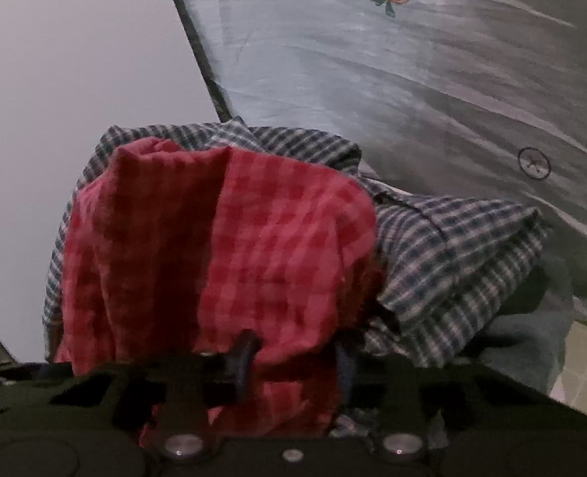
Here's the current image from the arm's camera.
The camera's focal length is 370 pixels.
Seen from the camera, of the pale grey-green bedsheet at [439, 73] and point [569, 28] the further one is the pale grey-green bedsheet at [439, 73].
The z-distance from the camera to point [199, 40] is 16 in.
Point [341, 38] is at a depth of 13 in.
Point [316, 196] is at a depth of 7 in.
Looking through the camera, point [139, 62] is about 14 in away.
